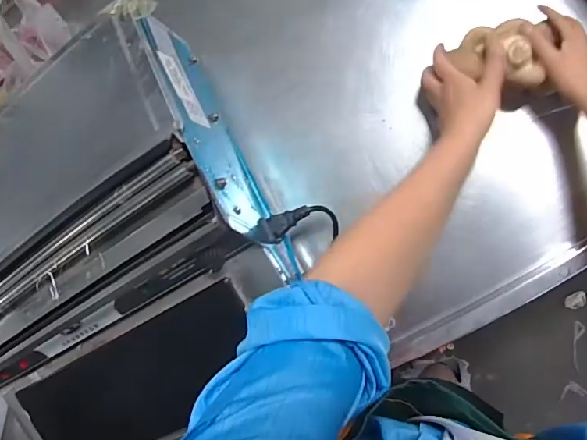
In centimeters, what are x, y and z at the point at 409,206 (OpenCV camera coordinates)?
(9.2, -1.0, 37.4)

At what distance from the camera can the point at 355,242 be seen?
0.375 meters

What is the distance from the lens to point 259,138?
0.628m

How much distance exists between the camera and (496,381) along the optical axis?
1.318m

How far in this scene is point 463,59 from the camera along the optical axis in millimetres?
457

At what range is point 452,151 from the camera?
16.07 inches

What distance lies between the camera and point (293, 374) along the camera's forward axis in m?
0.291

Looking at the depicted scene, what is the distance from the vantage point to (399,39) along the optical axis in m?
0.554

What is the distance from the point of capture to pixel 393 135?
0.553 meters

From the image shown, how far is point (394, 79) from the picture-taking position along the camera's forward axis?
0.551m
